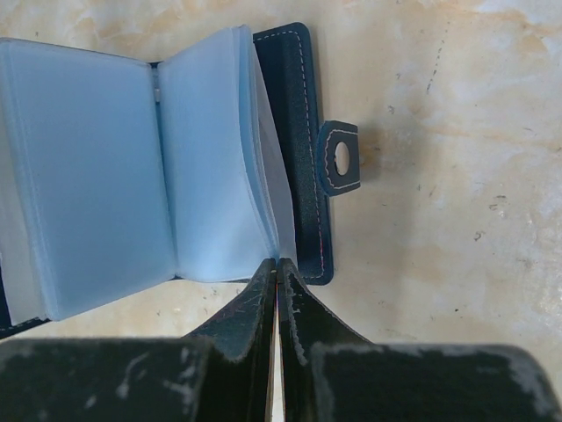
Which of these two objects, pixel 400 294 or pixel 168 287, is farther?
pixel 168 287

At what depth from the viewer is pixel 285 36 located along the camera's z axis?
146mm

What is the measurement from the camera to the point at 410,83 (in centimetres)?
13.6

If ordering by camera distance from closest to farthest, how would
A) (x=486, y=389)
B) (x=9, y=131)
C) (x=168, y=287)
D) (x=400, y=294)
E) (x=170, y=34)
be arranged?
(x=486, y=389) → (x=9, y=131) → (x=400, y=294) → (x=170, y=34) → (x=168, y=287)

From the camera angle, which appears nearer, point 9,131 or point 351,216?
point 9,131

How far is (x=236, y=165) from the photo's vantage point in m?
0.142

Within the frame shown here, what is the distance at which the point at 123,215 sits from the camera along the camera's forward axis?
0.147 meters

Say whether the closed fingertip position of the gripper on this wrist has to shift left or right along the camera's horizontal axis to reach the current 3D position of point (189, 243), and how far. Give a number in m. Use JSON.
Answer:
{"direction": "left", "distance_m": 0.037}

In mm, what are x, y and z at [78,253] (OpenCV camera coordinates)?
(-72, 15, 135)

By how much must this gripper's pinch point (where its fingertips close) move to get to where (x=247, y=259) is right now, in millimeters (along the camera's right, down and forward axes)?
(-12, -2, 0)

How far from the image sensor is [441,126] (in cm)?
13.4

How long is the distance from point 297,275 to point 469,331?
0.072 metres

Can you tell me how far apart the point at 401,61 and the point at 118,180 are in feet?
0.375

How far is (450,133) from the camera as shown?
5.24 inches

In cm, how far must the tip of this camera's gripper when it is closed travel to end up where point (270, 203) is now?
2.5

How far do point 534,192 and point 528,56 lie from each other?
44 millimetres

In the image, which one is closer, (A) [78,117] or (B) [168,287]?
(A) [78,117]

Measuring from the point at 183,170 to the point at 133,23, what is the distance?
0.083m

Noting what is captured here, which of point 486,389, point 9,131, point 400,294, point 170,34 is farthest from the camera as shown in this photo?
point 170,34

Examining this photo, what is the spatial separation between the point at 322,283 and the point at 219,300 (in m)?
0.056

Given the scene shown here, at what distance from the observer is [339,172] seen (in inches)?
5.40

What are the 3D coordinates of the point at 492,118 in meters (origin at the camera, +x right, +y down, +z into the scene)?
(0.072, -0.032, 0.127)

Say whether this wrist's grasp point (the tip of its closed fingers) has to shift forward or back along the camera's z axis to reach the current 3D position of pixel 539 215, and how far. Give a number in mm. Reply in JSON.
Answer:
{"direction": "back", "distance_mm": 24}

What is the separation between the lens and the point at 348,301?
158 millimetres

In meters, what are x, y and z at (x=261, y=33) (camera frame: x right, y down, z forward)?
(-0.008, -0.070, 0.150)

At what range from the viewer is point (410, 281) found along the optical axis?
0.479ft

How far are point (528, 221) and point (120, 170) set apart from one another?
148mm
